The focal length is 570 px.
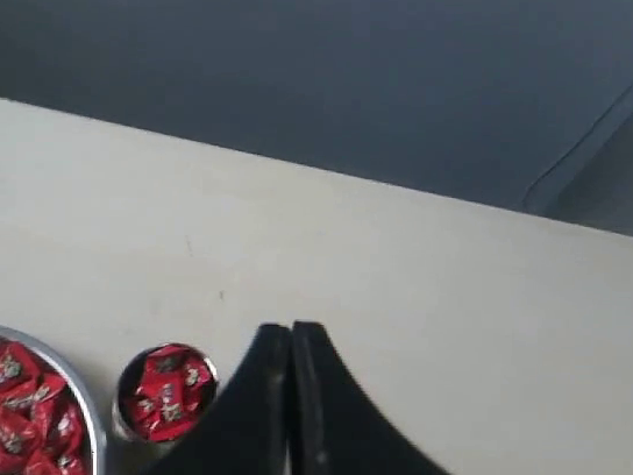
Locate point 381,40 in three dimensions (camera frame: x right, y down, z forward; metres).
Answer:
(0.085, -0.259, 0.748)

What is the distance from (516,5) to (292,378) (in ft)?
2.394

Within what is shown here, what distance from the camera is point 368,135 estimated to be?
89.7 centimetres

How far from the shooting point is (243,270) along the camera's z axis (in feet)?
1.763

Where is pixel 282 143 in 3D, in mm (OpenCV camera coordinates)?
(-56, -153, 926)

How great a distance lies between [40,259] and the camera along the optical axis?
0.502 meters

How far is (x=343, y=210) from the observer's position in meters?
0.609

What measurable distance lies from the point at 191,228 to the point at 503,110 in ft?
1.706

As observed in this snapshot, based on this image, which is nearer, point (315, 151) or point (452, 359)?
point (452, 359)

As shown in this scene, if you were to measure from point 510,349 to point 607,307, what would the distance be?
13.2 cm

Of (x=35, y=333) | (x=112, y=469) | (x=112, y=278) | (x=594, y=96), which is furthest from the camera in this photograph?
(x=594, y=96)

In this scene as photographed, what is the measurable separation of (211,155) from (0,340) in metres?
0.284

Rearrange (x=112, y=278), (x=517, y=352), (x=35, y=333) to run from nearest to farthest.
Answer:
(x=35, y=333)
(x=112, y=278)
(x=517, y=352)

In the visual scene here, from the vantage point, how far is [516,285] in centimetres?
59.5

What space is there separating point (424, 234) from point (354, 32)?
0.984 feet

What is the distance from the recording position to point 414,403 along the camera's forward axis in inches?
19.55

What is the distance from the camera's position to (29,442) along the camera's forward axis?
1.307 feet

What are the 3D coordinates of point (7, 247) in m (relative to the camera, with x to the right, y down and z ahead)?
(-0.274, 0.009, 0.503)

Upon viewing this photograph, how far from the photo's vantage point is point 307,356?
10.0 cm

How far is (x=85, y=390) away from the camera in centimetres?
41.1

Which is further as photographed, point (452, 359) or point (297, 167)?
point (297, 167)

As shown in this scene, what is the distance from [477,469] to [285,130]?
0.580 meters

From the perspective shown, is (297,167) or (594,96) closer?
(297,167)
